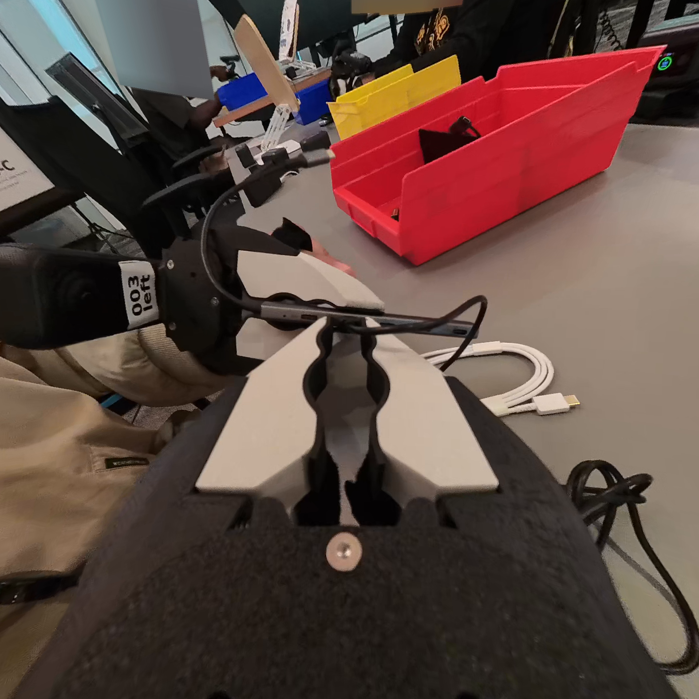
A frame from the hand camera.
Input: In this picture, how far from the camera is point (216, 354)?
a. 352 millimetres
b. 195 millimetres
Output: b
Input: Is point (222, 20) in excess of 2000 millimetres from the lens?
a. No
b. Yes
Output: b
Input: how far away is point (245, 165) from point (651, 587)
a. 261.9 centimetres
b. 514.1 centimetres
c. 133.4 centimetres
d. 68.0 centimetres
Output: c
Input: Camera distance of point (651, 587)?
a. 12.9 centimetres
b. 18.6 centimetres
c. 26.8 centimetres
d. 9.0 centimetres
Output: a
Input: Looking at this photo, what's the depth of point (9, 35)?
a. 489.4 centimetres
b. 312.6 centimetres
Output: b
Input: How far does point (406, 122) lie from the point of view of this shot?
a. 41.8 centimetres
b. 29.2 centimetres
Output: a
